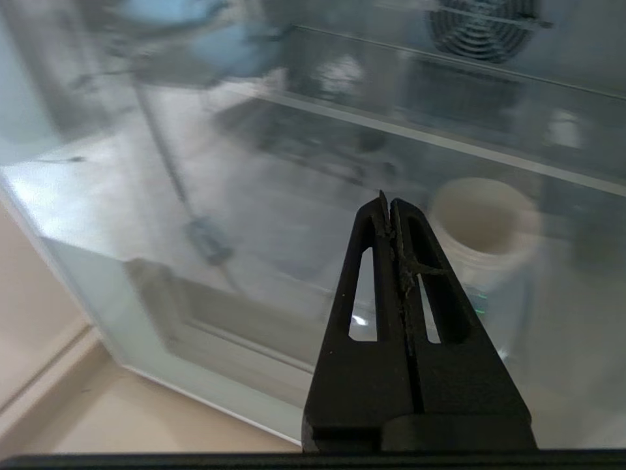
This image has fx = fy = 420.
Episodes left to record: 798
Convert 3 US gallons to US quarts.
12 quarts
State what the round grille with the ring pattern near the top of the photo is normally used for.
It normally covers a fan or vent, letting air through while keeping fingers and objects out.
Is point (x=504, y=260) or is point (x=432, y=85) the farther one from the camera?
point (x=432, y=85)
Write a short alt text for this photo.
A black two-fingered gripper points toward a reflective glass panel with a pale, round container seen beyond it.
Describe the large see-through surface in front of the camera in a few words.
A reflective sheet of clear glass or plastic
Quick one: the white cup at (x=485, y=221) or point (x=62, y=397), which is farther out from the camera?
point (x=62, y=397)
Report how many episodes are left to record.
798 episodes
